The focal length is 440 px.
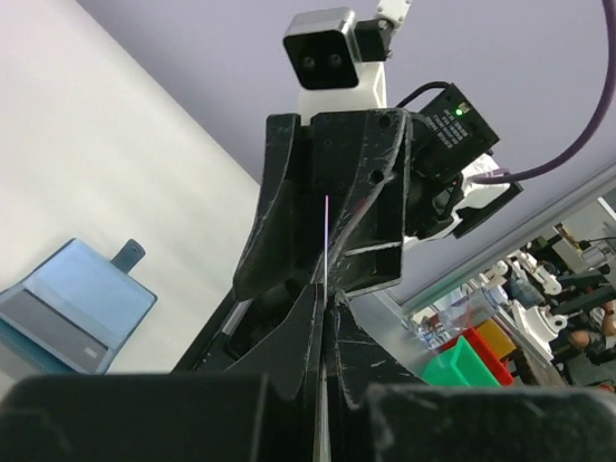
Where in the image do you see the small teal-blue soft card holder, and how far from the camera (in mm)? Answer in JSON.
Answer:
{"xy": [65, 309], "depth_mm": 384}

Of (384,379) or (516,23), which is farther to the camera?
(516,23)

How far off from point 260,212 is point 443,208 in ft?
0.61

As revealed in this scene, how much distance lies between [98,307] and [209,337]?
128 millimetres

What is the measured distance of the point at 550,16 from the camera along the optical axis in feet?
2.02

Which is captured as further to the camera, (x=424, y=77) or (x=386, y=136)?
(x=424, y=77)

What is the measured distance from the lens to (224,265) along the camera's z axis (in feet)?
1.93

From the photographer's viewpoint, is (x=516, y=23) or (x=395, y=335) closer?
(x=516, y=23)

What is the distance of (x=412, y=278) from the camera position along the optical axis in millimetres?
858

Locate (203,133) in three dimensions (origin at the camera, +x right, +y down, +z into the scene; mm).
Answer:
(-178, -166, 753)

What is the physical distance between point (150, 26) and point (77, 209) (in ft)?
1.43

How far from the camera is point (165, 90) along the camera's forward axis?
0.80m

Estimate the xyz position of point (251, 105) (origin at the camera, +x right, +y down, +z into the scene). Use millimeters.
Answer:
(-99, -222, 780)

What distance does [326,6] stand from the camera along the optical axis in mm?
682

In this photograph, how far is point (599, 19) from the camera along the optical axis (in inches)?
23.80

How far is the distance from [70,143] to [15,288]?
0.22 m

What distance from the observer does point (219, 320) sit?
0.52 m

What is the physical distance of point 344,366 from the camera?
8.1 cm
